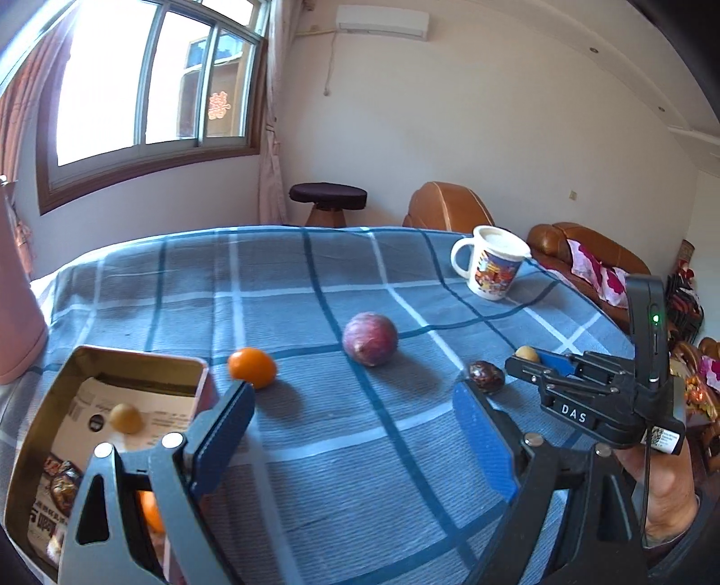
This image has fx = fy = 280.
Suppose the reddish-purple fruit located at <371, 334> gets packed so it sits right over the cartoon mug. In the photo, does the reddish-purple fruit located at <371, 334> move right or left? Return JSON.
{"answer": "right"}
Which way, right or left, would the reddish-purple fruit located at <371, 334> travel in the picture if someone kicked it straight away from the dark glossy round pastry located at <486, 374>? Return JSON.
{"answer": "left"}
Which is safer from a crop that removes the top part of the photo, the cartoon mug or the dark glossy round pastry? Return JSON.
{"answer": "the dark glossy round pastry"}
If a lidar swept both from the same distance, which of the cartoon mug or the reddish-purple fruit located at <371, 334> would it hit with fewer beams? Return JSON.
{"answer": "the reddish-purple fruit"}
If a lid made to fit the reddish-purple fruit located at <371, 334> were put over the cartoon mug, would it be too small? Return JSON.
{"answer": "yes"}
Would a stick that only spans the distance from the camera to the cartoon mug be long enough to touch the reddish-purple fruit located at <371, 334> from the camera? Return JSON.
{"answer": "yes"}
